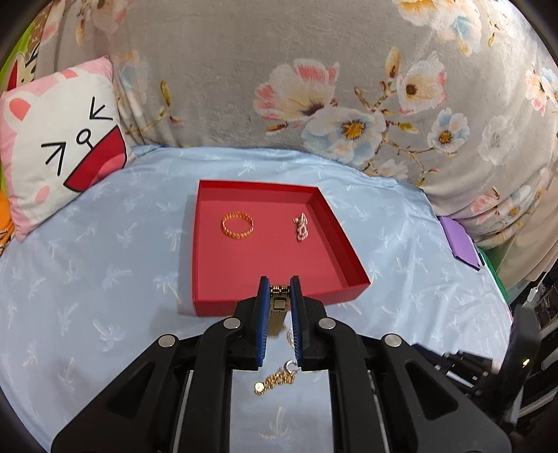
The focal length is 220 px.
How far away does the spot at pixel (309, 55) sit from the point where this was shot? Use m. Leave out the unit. 0.344
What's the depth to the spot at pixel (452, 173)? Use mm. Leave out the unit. 541
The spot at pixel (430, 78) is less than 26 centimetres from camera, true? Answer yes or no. No
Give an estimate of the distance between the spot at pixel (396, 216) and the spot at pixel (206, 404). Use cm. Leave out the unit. 57.1
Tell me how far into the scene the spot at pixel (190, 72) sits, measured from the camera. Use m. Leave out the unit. 0.358
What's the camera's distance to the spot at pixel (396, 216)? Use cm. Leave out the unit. 50.2
